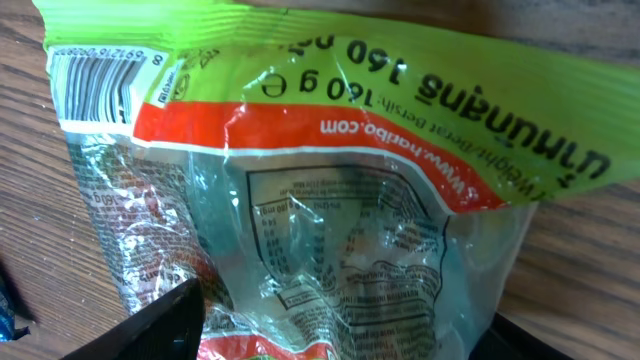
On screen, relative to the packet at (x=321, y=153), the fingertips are lower.
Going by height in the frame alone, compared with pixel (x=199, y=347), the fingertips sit higher.
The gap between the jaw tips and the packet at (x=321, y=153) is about 4.7 cm.
